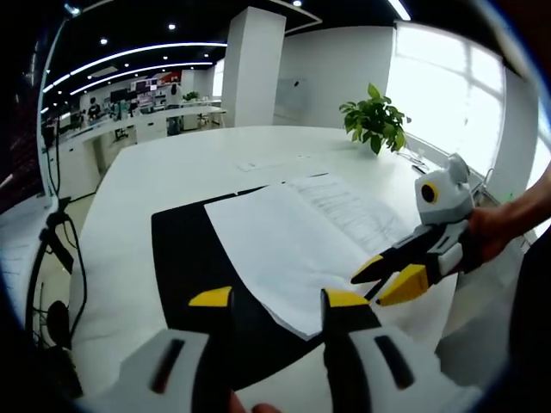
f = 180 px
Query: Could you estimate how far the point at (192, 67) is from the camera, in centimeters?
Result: Around 504 centimeters
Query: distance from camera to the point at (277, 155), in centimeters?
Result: Around 63 centimeters
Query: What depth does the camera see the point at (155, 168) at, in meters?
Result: Around 0.47 meters
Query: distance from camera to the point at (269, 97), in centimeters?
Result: Around 265 centimeters
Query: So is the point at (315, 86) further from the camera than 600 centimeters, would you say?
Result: No
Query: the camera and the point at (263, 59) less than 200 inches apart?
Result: Yes
